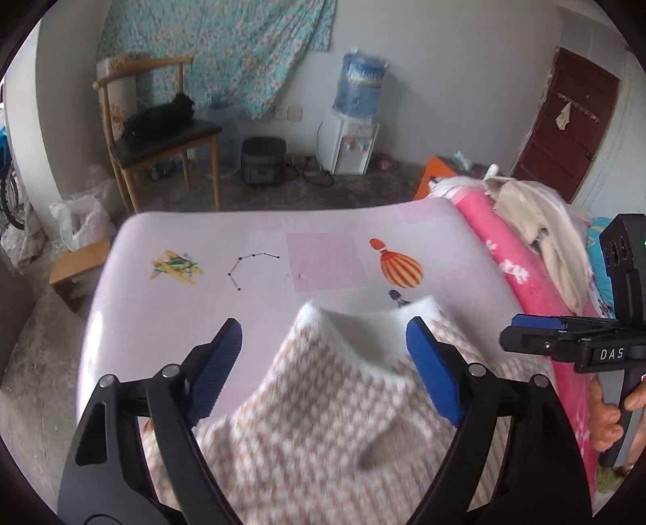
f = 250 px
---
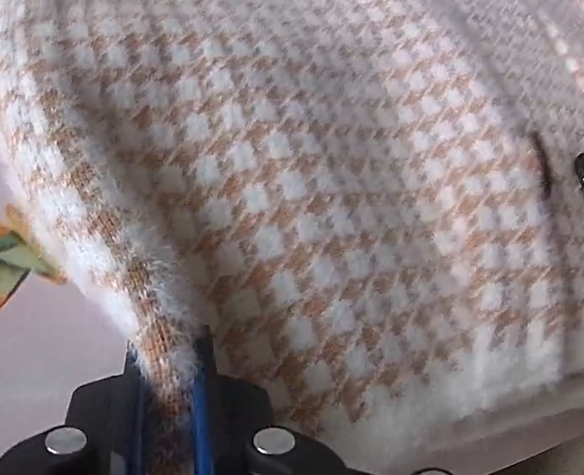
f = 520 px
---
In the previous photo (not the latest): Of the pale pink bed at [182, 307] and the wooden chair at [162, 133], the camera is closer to the pale pink bed.
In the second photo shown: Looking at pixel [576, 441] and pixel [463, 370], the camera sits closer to pixel [463, 370].
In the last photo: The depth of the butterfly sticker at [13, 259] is 13.1cm.
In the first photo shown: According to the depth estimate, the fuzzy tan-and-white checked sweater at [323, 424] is 17.1cm from the camera.
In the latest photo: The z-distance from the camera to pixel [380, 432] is 13.2cm.
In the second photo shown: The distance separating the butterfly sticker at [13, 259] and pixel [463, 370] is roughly 13.6cm.
